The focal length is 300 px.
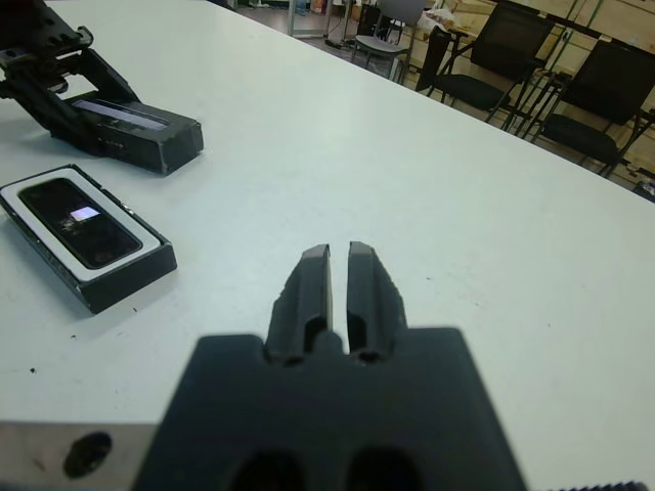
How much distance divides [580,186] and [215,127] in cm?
47.2

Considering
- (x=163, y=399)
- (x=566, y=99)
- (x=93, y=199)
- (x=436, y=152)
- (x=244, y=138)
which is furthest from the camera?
(x=566, y=99)

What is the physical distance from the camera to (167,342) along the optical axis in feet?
0.506

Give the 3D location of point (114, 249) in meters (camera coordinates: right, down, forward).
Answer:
(-0.120, -0.007, 0.162)

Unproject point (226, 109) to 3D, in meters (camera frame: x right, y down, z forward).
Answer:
(-0.129, -0.178, 0.353)

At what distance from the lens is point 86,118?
23.5 centimetres

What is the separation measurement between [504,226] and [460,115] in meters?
0.306

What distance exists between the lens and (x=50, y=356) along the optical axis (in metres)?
0.138

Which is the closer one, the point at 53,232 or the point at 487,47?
the point at 53,232

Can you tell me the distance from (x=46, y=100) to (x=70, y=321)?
0.187 metres

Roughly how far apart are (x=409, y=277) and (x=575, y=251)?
197mm

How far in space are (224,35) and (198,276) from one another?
1.938 ft

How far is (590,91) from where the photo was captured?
1823 millimetres

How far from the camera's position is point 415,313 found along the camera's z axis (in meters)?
0.200

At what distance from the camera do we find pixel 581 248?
0.302 meters

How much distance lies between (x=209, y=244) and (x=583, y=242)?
0.356m

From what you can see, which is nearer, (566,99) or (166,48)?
(166,48)

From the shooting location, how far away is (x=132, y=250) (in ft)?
0.539

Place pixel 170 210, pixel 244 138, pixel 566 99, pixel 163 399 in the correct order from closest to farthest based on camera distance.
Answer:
1. pixel 163 399
2. pixel 170 210
3. pixel 244 138
4. pixel 566 99

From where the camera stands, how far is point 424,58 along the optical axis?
2231mm

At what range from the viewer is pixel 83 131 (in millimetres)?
235

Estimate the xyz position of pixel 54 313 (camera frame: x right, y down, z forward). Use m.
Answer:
(-0.144, 0.026, 0.152)

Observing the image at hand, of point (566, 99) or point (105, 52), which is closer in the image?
point (105, 52)
